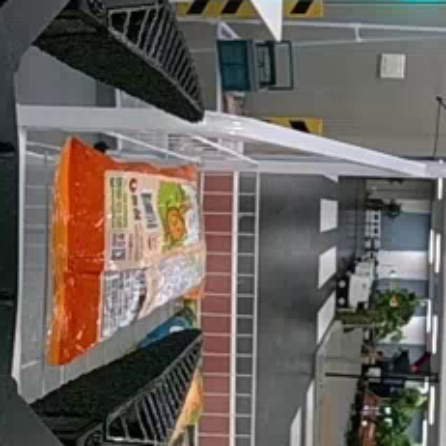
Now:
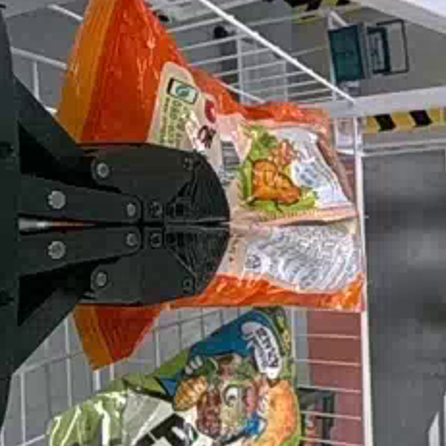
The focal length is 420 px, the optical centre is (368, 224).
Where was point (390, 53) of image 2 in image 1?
[277, 69]
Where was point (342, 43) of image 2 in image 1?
[231, 54]
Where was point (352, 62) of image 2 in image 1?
[239, 73]
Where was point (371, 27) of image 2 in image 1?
[260, 43]
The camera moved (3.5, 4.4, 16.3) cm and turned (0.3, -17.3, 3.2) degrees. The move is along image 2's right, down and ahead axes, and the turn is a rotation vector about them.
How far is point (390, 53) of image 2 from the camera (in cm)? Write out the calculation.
Same point in image 1: (277, 69)
Lens distortion: small
Corrected for the turn = (277, 69) rotated by (-0.3, 17.3, -3.2) degrees = (397, 77)
Parallax in y = 77 - 53 = 24 px
Pixels from centre = 77 - 224 = -147 px
Depth = (focal length · move down - pixels from centre · move ahead) / parallax = (420 · 4.4 - (-147) · 16.3) / 24 = (1848 - (-2396.1)) / 24 = 4244.1 / 24 = 176.8 cm
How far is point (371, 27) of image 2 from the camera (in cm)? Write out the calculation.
Same point in image 1: (260, 43)
Lens distortion: small
Corrected for the turn = (260, 43) rotated by (-0.3, 17.3, -3.2) degrees = (380, 54)
Parallax in y = 54 - 27 = 27 px
Pixels from centre = 54 - 224 = -170 px
Depth = (focal length · move down - pixels from centre · move ahead) / parallax = (420 · 4.4 - (-170) · 16.3) / 27 = (1848 - (-2771)) / 27 = 4619 / 27 = 171.1 cm
